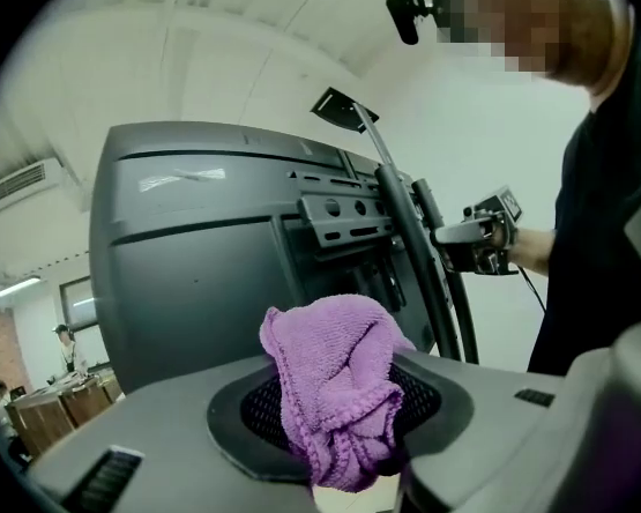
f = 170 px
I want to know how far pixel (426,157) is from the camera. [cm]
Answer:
93.8 centimeters.
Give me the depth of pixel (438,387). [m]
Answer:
0.054 meters.
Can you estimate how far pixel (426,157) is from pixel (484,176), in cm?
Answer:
38.2 centimeters.
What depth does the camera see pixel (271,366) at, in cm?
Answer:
8.1 centimeters.
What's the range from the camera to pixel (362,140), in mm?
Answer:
1255 millimeters.
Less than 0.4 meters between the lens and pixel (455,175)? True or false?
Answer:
False.
